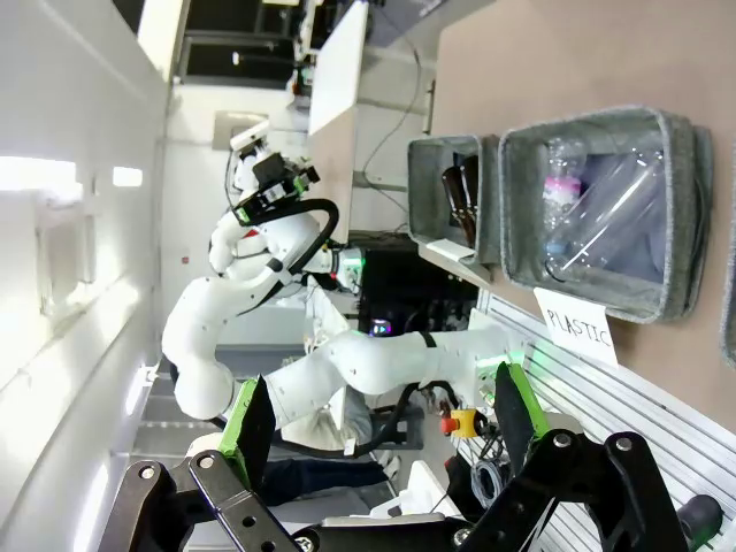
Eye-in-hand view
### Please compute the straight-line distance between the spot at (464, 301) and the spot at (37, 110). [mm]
Somewhere around 2659mm.

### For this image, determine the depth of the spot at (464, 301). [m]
The camera is 2.125m from the spot at (464, 301).

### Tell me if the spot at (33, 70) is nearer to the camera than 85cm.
No.

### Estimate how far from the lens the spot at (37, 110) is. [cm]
Looks like 171.6cm.

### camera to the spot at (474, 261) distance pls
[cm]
Estimated at 68.2cm.

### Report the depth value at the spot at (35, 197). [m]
1.817m, roughly.

